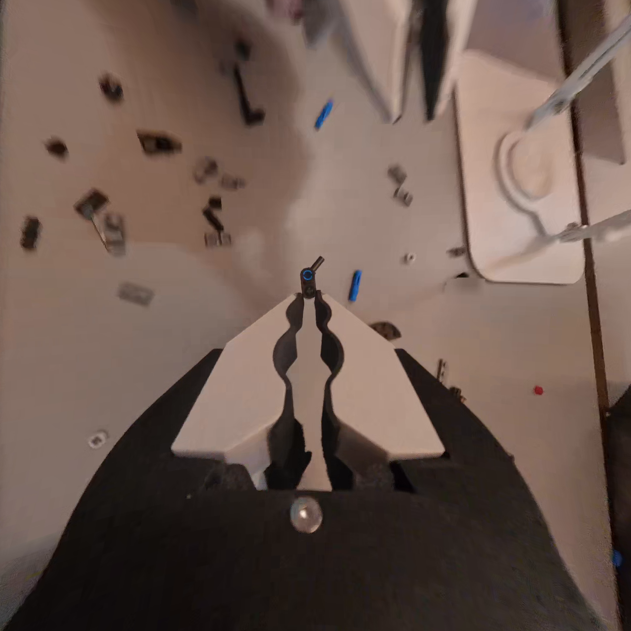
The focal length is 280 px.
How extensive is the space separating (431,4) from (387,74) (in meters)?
0.028

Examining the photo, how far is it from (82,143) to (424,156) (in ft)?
0.826

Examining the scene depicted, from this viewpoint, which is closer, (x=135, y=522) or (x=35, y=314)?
(x=135, y=522)

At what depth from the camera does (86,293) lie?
0.150 meters

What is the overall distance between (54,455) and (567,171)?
51.1 centimetres

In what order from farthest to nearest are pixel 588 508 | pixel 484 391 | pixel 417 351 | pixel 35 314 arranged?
pixel 588 508
pixel 484 391
pixel 417 351
pixel 35 314

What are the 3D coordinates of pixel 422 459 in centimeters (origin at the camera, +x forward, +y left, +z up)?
(6.2, -2.4, -3.3)

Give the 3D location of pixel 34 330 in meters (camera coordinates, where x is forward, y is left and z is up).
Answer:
(0.140, 0.145, -0.008)

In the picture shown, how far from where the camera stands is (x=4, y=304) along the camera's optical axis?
0.136 metres

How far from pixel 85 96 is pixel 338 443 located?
0.228m

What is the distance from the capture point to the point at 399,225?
0.235 meters

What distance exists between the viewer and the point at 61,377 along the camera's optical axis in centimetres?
14.2

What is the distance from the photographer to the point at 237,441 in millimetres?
64

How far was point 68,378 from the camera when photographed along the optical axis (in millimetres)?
143

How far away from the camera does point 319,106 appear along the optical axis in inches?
8.57

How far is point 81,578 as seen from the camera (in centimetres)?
4.3

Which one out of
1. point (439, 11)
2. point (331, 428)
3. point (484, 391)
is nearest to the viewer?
point (331, 428)

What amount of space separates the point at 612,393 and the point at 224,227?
0.449m

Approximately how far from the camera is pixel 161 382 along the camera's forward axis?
0.521 ft

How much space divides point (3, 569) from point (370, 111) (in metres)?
0.365

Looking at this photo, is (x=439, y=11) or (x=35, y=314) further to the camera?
(x=35, y=314)

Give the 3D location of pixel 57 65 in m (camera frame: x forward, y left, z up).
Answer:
(0.156, 0.145, 0.140)

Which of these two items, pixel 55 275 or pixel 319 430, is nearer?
pixel 55 275
